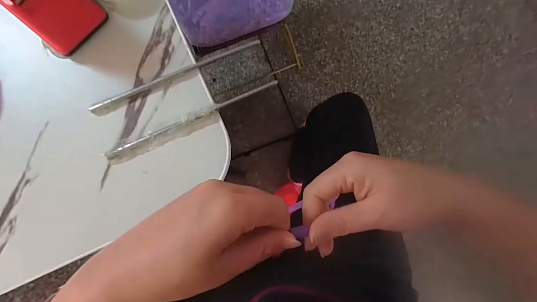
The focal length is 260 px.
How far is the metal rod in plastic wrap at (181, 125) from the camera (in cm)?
25.9
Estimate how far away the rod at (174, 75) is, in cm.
26.6
